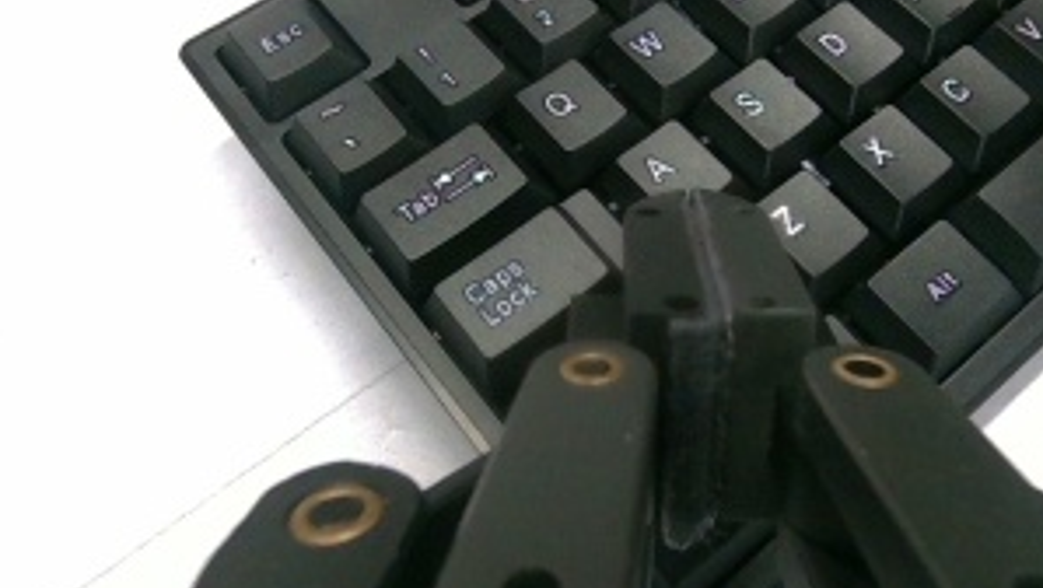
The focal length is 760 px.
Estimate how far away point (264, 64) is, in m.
0.120
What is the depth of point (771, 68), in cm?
12.1
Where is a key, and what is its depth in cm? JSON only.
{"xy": [292, 57], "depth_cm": 12.1}
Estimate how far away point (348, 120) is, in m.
0.117
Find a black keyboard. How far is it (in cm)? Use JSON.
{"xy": [974, 82], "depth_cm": 12.1}
